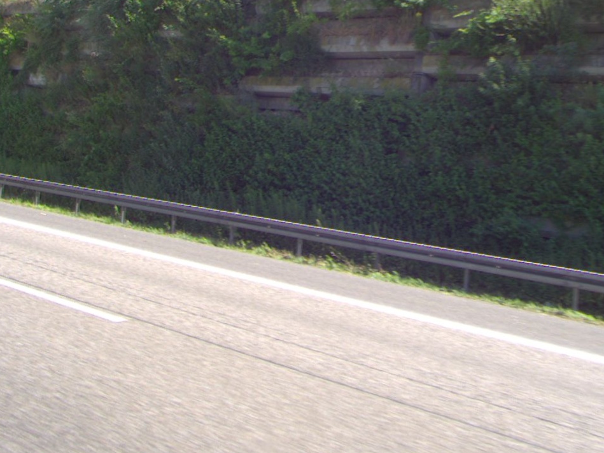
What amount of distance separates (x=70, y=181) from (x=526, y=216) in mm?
15462

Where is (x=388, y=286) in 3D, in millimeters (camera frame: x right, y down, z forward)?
(1577, 1047, 11412)

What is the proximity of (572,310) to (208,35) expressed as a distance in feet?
44.4

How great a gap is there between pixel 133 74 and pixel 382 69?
9.50 metres

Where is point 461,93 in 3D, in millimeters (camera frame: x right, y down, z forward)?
(3972, -3165, 15335)

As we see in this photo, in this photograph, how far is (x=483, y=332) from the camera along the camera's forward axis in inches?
335

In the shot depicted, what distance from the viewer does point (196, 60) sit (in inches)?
791

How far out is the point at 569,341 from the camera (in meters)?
8.31

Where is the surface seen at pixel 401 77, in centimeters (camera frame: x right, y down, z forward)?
(270, -386, 1666)

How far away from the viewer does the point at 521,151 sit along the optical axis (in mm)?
14453

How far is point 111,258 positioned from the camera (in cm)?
1063

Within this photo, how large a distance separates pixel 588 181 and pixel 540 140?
4.97ft

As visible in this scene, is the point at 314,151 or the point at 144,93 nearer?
the point at 314,151

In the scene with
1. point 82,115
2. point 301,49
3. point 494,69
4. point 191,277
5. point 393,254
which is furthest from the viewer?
point 82,115

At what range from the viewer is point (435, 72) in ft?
51.5

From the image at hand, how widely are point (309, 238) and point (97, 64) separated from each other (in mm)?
13919

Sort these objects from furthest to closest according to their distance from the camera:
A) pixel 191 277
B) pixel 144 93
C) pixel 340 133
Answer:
pixel 144 93 → pixel 340 133 → pixel 191 277

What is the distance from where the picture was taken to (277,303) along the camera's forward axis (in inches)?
328

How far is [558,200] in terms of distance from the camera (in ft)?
45.6

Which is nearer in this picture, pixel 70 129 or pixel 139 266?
pixel 139 266

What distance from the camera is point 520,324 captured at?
9202 millimetres

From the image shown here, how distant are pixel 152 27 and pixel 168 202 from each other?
6792mm

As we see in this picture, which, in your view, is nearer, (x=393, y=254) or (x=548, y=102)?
(x=393, y=254)
